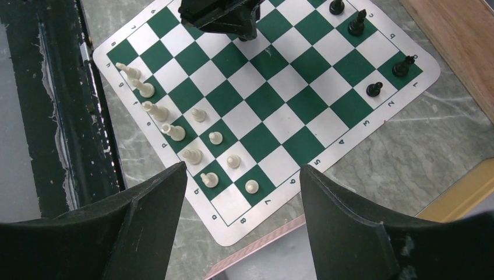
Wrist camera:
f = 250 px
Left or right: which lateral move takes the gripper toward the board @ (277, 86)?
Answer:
right
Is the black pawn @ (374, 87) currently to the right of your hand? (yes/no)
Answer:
yes
